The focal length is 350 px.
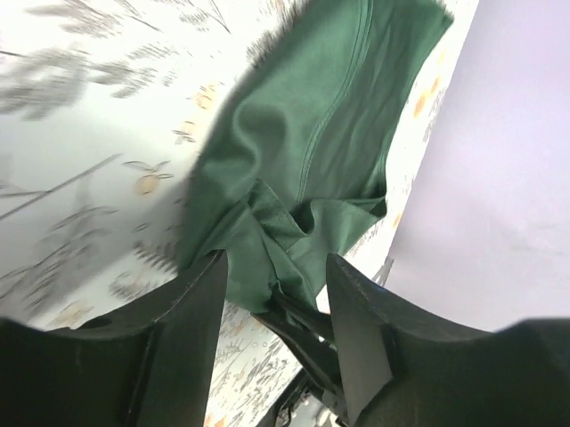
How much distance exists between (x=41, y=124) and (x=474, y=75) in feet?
1.79

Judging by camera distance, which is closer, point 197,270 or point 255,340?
point 197,270

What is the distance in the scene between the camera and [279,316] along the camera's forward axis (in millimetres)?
243

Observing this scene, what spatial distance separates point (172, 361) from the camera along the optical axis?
0.08 meters

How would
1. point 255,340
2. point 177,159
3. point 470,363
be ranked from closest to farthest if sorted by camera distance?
point 470,363, point 177,159, point 255,340

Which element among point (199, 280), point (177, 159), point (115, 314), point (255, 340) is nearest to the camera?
point (115, 314)

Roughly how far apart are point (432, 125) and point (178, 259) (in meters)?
0.46

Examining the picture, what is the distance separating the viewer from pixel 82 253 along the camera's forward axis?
0.12 metres

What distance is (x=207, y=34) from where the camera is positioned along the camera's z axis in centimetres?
12.7

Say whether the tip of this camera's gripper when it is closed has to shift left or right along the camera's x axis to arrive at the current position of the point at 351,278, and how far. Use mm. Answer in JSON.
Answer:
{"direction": "right", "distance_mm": 24}

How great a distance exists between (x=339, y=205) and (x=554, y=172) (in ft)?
1.25

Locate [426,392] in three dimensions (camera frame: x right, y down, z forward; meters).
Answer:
(0.024, 0.029, 0.056)

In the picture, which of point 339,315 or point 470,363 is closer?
point 470,363

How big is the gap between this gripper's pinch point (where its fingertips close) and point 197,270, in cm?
4.2

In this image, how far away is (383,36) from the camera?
0.768 feet

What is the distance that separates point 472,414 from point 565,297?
66.7 centimetres

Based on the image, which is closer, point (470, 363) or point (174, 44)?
point (470, 363)

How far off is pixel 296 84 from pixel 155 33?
0.08m

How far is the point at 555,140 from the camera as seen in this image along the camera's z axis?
46.2 cm

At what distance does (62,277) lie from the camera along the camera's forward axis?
123 millimetres

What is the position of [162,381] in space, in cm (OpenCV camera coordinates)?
(-2.3, 3.3, 7.0)

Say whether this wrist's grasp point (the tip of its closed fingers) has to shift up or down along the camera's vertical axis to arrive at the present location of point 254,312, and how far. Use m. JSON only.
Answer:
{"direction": "down", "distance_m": 0.049}

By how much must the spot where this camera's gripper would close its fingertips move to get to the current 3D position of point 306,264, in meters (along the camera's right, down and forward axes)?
(0.025, 0.022, 0.140)

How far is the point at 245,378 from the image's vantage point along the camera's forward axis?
1.066 ft

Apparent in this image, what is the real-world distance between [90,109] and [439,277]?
0.70 m

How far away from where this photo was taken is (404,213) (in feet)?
2.16

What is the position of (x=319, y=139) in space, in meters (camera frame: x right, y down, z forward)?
(0.027, -0.050, 0.227)
